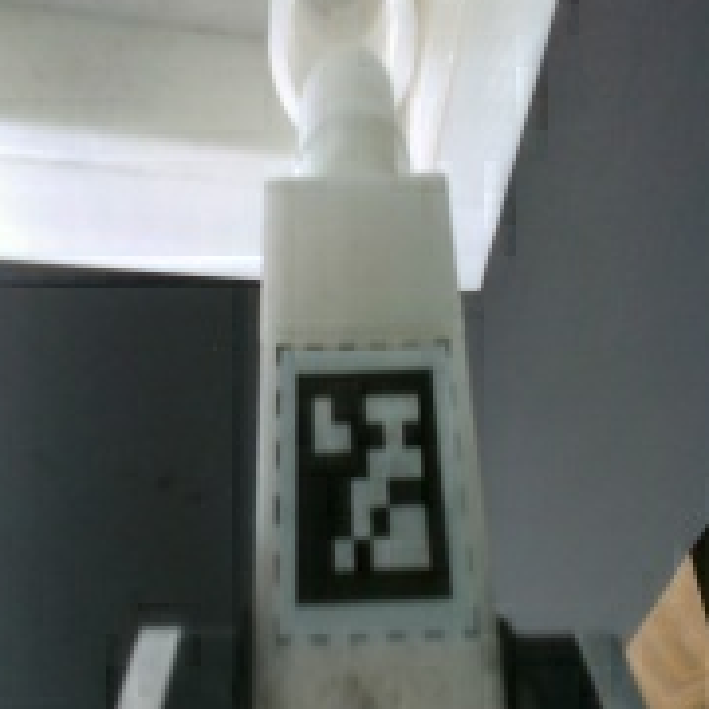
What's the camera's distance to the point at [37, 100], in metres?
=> 0.15 metres
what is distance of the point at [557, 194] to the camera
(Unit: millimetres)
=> 204 millimetres
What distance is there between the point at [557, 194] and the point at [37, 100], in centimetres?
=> 15 centimetres
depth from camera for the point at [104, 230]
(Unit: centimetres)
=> 15 centimetres
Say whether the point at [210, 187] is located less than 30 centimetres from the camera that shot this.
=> yes
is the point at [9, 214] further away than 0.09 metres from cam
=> yes
